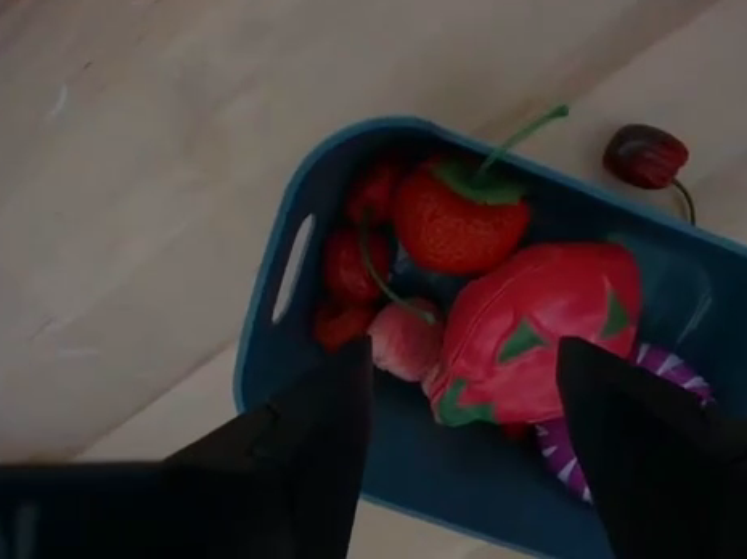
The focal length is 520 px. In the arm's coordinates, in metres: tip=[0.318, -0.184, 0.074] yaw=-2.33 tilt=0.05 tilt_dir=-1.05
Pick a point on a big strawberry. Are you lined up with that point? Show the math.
Big strawberry: at (458, 206)
Going straight down, the gripper lands at: (449, 287)
Gap right in the picture ≈ 0.002 m
Gap up in the picture ≈ 0.025 m
Picture right, in the arm's axes = (cos(yaw), sin(yaw)) = (cos(-2.33), sin(-2.33)) = (-0.688, -0.725)
Picture up, in the arm's axes = (-sin(yaw), cos(yaw)) = (0.725, -0.688)
Move = gap right * picture right + gap up * picture up = 0.002 * (-0.688, -0.725) + 0.025 * (0.725, -0.688) = (0.017, -0.019) m
New position = tip + move = (0.318, -0.184) + (0.017, -0.019) = (0.335, -0.203) m
Length of the move = sqrt(0.017^2 + (-0.019)^2) = 0.025 m
Lined up (within 0.02 m)? 0.025 >= 0.02, so no
